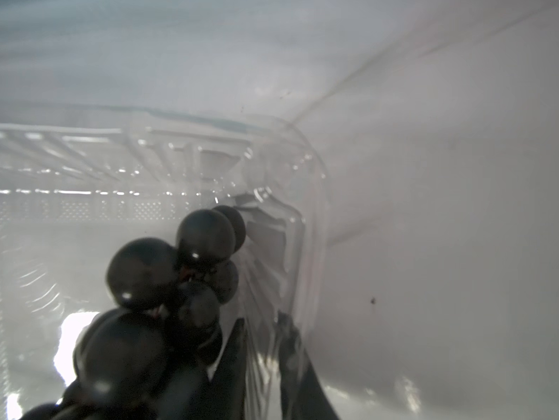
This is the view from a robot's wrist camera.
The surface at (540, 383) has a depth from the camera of 0.09 m.
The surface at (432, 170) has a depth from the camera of 0.09 m.
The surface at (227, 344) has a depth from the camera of 0.08 m.
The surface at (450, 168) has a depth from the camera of 0.09 m.
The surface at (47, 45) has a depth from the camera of 0.12 m.
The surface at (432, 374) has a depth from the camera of 0.10 m.
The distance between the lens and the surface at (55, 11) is 0.12 m.
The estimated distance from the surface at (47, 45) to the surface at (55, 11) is 0.02 m.
